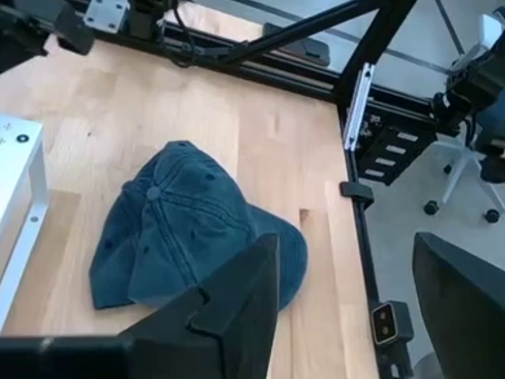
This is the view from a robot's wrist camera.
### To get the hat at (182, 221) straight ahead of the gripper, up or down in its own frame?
down

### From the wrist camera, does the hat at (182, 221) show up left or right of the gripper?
left

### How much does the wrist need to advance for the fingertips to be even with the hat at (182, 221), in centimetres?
30.8

